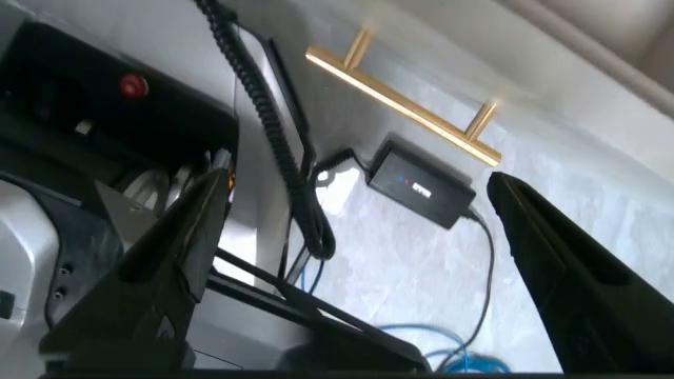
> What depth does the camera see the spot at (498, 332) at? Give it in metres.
0.881 metres
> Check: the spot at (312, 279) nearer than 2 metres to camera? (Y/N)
Y
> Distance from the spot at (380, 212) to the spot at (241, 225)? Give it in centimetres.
34.5 centimetres
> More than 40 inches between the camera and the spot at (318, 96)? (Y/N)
N
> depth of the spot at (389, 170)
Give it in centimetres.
67.4 centimetres
